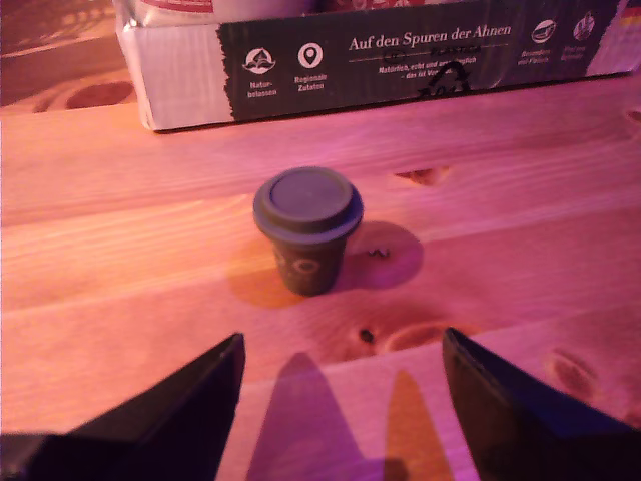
1. Of the two, the dark coffee capsule at pixel (306, 227) and the wooden table at pixel (120, 282), which one is farther back? Format: JSON
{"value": "wooden table"}
2. Need the camera-distance difference: the surface at (366, 373) minus the surface at (531, 437). (Unit: cm) Format: JSON
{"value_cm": 6.6}
3. Along the viewing direction, how far away is the surface at (584, 416) in cm? Format: JSON
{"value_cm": 8.2}
4. Tell me how far into the scene the surface at (339, 297) sits, measured from the camera. (Unit: cm) Format: JSON
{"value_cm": 17.1}
5. For my depth test, please say which of the surface at (105, 431) and the surface at (240, 370) is the farther object. Format: JSON
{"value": "surface at (240, 370)"}
